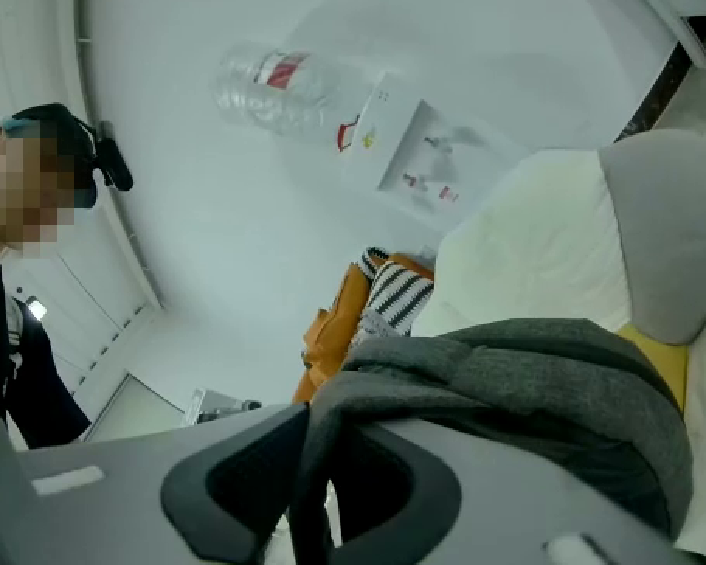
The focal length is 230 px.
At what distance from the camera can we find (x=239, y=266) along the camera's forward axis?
1571mm

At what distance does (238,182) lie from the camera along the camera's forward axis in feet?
3.582

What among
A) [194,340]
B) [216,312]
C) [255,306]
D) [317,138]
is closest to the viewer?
[317,138]

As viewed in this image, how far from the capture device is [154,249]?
178.5cm

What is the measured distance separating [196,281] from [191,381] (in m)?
1.362

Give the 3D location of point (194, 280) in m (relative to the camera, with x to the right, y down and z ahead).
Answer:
(-1.490, -0.029, 1.916)

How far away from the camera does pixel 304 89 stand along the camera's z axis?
50.1 centimetres

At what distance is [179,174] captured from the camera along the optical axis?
1.131 metres

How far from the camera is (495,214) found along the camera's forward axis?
1.511ft

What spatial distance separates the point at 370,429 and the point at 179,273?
2.533m

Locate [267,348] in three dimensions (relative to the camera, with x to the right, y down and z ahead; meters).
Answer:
(-0.958, 0.753, 2.477)

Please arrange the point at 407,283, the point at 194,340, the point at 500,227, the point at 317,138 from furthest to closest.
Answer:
the point at 194,340
the point at 407,283
the point at 317,138
the point at 500,227

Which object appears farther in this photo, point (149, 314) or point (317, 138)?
point (149, 314)

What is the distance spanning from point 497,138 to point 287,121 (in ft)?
1.772

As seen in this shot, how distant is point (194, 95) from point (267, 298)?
1416 mm

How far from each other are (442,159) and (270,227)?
0.996 m

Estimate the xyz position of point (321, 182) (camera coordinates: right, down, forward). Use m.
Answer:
(-0.131, -0.447, 0.992)

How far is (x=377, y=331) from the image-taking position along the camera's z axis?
0.792 meters

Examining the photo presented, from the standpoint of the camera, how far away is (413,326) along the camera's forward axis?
0.702 m

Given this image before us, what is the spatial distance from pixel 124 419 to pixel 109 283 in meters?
1.713

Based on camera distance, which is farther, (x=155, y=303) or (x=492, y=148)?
(x=155, y=303)

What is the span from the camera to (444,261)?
1.954 feet

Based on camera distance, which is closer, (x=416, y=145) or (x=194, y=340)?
(x=416, y=145)
